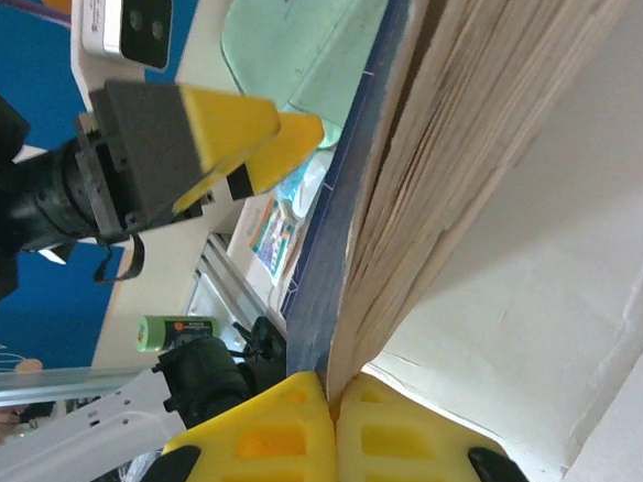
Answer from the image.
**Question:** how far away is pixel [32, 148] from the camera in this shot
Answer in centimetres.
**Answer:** The camera is 53.1 centimeters from pixel [32, 148].

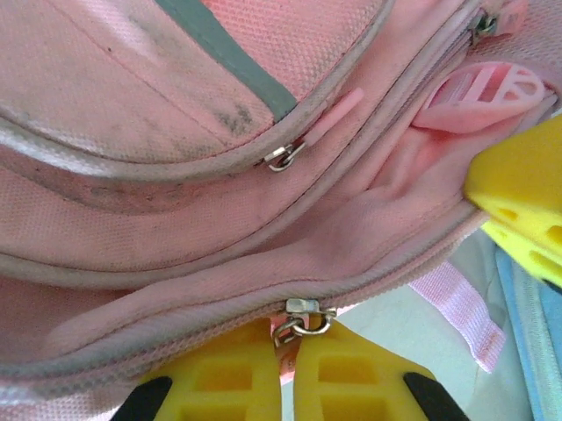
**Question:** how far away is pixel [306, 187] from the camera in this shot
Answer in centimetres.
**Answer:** The camera is 10.6 centimeters from pixel [306, 187].

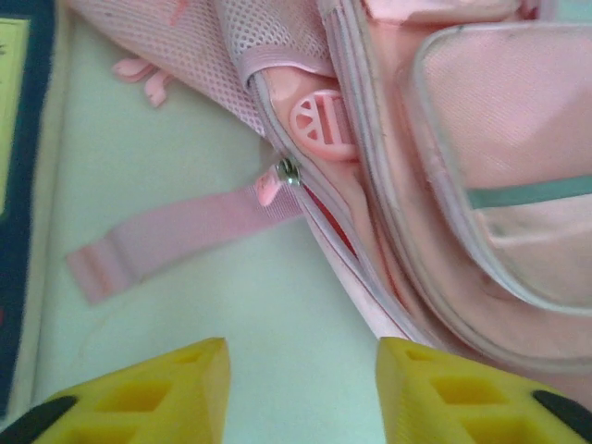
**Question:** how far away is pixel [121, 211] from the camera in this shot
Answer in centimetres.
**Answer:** The camera is 17.1 centimeters from pixel [121, 211].

